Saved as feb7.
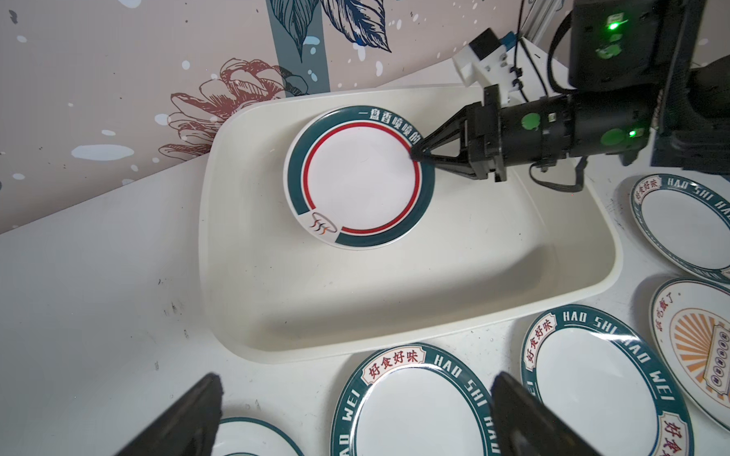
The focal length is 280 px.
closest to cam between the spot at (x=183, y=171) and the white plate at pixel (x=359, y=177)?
the white plate at pixel (x=359, y=177)
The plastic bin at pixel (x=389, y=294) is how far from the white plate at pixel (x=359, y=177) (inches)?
5.8 inches
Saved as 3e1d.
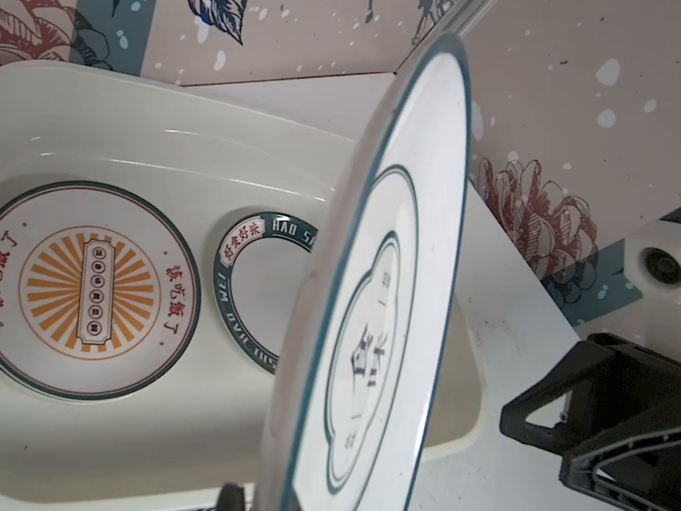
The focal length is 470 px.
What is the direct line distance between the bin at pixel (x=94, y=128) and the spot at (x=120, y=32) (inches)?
4.7 inches
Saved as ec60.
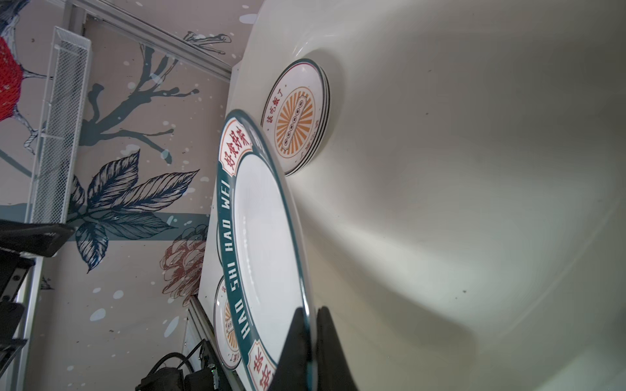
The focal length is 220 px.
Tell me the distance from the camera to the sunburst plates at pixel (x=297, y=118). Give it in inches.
14.2 inches
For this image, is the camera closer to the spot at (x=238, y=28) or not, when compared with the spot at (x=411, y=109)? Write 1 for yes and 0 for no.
0
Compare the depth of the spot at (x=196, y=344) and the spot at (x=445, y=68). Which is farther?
the spot at (x=196, y=344)
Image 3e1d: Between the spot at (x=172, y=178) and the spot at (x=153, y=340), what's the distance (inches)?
6.9 inches
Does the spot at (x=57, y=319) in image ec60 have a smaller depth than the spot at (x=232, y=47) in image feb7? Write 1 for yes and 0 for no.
0
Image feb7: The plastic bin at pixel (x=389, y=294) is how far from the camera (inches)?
14.3 inches
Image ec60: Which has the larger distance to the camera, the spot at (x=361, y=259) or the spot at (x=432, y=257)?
the spot at (x=361, y=259)
